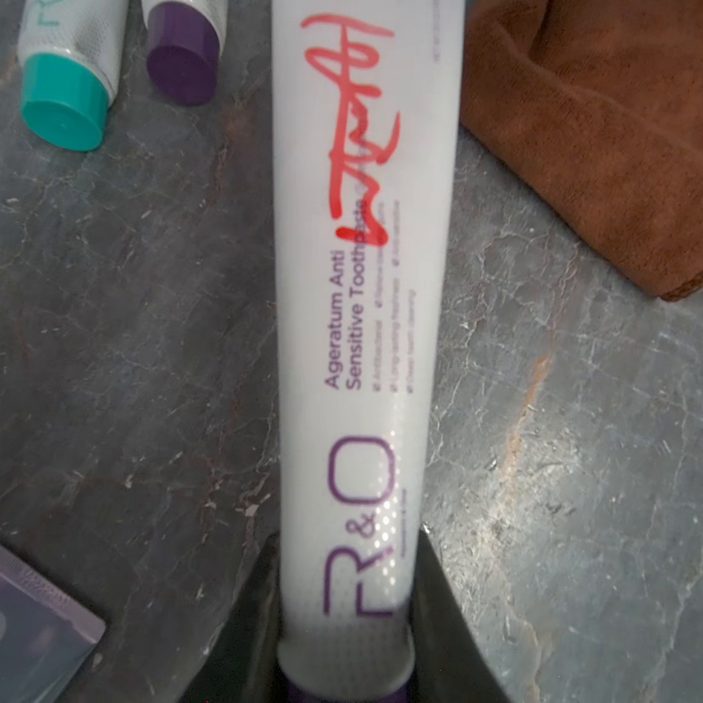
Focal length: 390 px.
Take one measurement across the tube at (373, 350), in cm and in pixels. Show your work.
Real size ≈ 3.1 cm
Edges: (279, 350), (434, 350)
Size in pixels = 434 − 279 = 155 px
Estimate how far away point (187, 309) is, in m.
0.16
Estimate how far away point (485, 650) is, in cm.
14.6
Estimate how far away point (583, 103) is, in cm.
15.5
